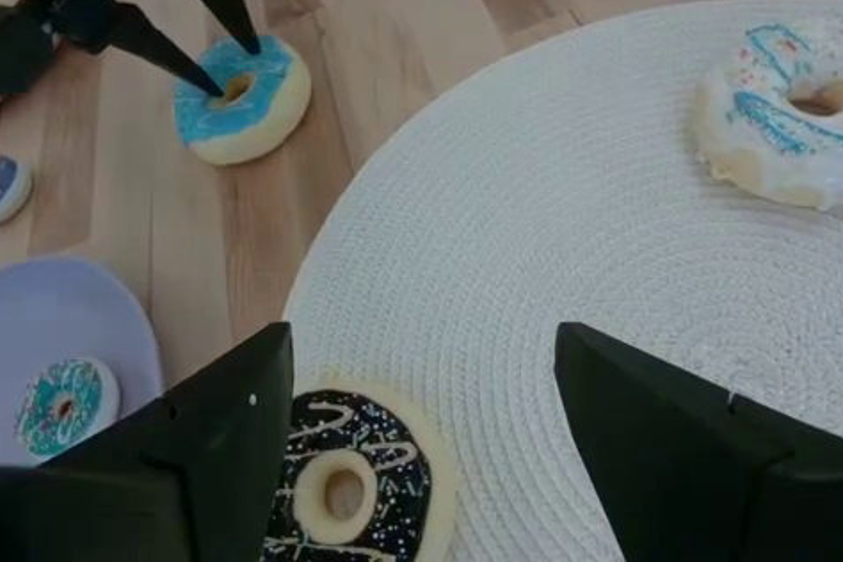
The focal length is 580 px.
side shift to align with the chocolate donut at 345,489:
left by 20 mm
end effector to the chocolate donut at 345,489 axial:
69 mm
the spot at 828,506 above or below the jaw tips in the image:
below
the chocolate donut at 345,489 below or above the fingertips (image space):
below
